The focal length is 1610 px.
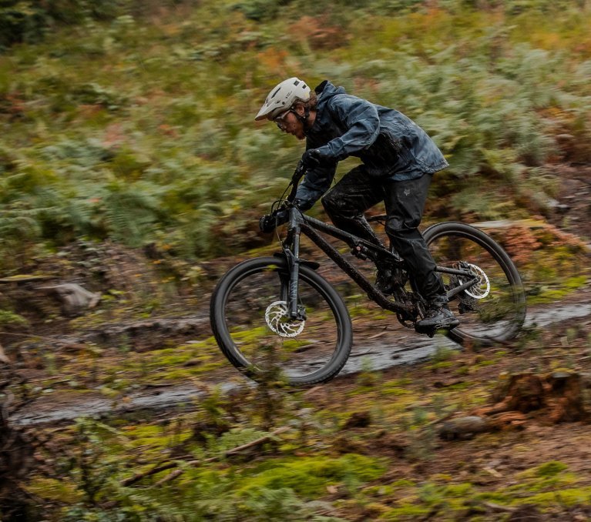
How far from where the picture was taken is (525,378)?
9.81m

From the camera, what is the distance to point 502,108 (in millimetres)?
21156

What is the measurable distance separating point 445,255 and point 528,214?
534 centimetres

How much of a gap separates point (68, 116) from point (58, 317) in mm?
8637

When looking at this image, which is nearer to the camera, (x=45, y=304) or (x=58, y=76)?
(x=45, y=304)

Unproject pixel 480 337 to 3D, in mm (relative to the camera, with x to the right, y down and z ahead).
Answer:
(1549, 642, 13461)

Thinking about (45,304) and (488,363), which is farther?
(45,304)

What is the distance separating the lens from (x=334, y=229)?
12.5 meters

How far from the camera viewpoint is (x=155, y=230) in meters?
19.3

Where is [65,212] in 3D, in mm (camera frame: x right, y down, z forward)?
(-2735, -583, 19141)

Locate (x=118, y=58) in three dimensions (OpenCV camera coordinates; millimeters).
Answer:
(-3157, -3616, 28625)

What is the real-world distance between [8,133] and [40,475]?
1513 centimetres

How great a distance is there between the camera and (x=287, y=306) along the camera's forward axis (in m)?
11.9

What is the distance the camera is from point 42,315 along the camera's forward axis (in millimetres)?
16937

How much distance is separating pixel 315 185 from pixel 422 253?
3.29ft

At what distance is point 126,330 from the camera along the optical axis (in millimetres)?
15766

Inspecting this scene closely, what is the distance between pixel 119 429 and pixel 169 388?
5.16 ft

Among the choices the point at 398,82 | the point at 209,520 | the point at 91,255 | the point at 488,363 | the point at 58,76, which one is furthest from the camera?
the point at 58,76

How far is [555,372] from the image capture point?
32.1 ft

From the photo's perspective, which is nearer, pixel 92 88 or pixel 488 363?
pixel 488 363

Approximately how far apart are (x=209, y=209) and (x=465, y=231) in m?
6.27

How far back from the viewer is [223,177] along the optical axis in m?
20.4

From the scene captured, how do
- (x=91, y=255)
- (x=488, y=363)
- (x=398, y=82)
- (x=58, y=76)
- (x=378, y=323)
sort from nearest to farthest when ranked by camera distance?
(x=488, y=363) < (x=378, y=323) < (x=91, y=255) < (x=398, y=82) < (x=58, y=76)
